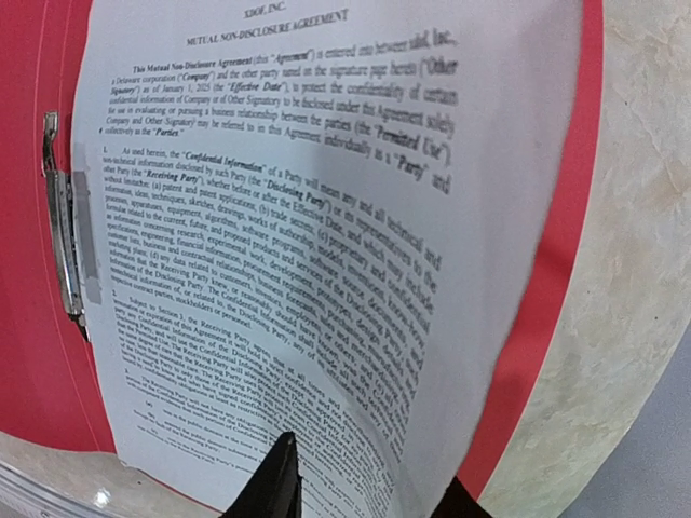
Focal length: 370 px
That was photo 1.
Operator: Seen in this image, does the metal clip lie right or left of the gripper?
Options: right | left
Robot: left
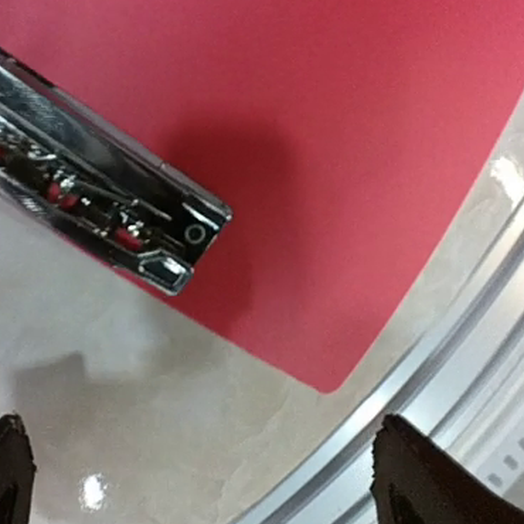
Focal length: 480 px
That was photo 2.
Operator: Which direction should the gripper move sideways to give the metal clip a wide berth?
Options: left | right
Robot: right
